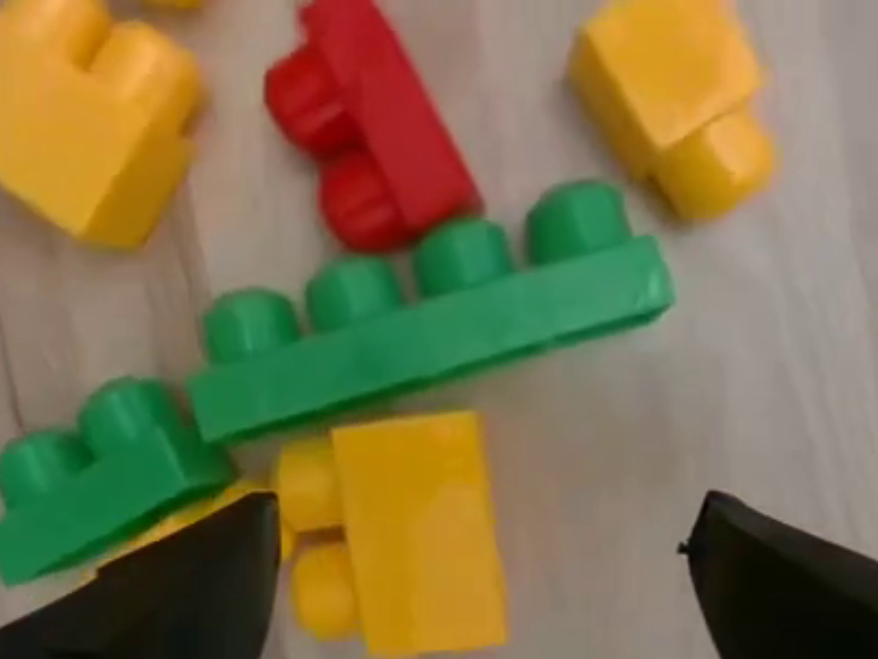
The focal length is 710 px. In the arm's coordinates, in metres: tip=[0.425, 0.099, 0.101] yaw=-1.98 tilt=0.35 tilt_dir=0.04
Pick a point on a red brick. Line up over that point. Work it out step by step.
Red brick: pixel (368, 121)
Where the gripper would land: (513, 443)
Error right in the picture ≈ -0.036 m
Error up in the picture ≈ 0.085 m
Picture right, in the arm's axes = (cos(yaw), sin(yaw)) = (cos(-1.98), sin(-1.98)) = (-0.398, -0.917)
Picture up, in the arm's axes = (-sin(yaw), cos(yaw)) = (0.917, -0.398)
Move = error right × picture right + error up × picture up = -0.036 × (-0.398, -0.917) + 0.085 × (0.917, -0.398) = (0.092, -0.001) m
Target = tip + move = (0.425, 0.099) + (0.092, -0.001) = (0.517, 0.098) m
Length of the move = √(0.092² + (-0.001)²) = 0.092 m
Lined up before moving (within 0.02 m)? 0.092 ≥ 0.02, so no
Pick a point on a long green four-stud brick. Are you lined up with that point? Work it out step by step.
Long green four-stud brick: pixel (433, 328)
Where the gripper would land: (513, 443)
Error right in the picture ≈ -0.018 m
Error up in the picture ≈ 0.032 m
Picture right, in the arm's axes = (cos(yaw), sin(yaw)) = (cos(-1.98), sin(-1.98)) = (-0.398, -0.917)
Picture up, in the arm's axes = (-sin(yaw), cos(yaw)) = (0.917, -0.398)
Move = error right × picture right + error up × picture up = -0.018 × (-0.398, -0.917) + 0.032 × (0.917, -0.398) = (0.037, 0.004) m
Target = tip + move = (0.425, 0.099) + (0.037, 0.004) = (0.462, 0.103) m
Length of the move = √(0.037² + 0.004²) = 0.037 m
Lined up (within 0.02 m)? 0.037 ≥ 0.02, so no
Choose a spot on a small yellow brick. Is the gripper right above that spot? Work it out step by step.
Small yellow brick: pixel (402, 535)
Where the gripper would land: (513, 443)
Error right in the picture ≈ -0.027 m
Error up in the picture ≈ -0.020 m
Picture right, in the arm's axes = (cos(yaw), sin(yaw)) = (cos(-1.98), sin(-1.98)) = (-0.398, -0.917)
Picture up, in the arm's axes = (-sin(yaw), cos(yaw)) = (0.917, -0.398)
Move = error right × picture right + error up × picture up = -0.027 × (-0.398, -0.917) + (-0.020) × (0.917, -0.398) = (-0.008, 0.033) m
Target = tip + move = (0.425, 0.099) + (-0.008, 0.033) = (0.417, 0.132) m
Length of the move = √((-0.008)² + 0.033²) = 0.034 m
Lined up (within 0.02 m)? 0.034 ≥ 0.02, so no
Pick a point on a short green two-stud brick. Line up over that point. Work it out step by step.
Short green two-stud brick: pixel (97, 472)
Where the gripper would land: (513, 443)
Error right in the picture ≈ -0.110 m
Error up in the picture ≈ -0.006 m
Picture right, in the arm's axes = (cos(yaw), sin(yaw)) = (cos(-1.98), sin(-1.98)) = (-0.398, -0.917)
Picture up, in the arm's axes = (-sin(yaw), cos(yaw)) = (0.917, -0.398)
Move = error right × picture right + error up × picture up = -0.110 × (-0.398, -0.917) + (-0.006) × (0.917, -0.398) = (0.038, 0.103) m
Target = tip + move = (0.425, 0.099) + (0.038, 0.103) = (0.463, 0.202) m
Length of the move = √(0.038² + 0.103²) = 0.110 m
Lined up before moving (within 0.02 m)? 0.110 ≥ 0.02, so no
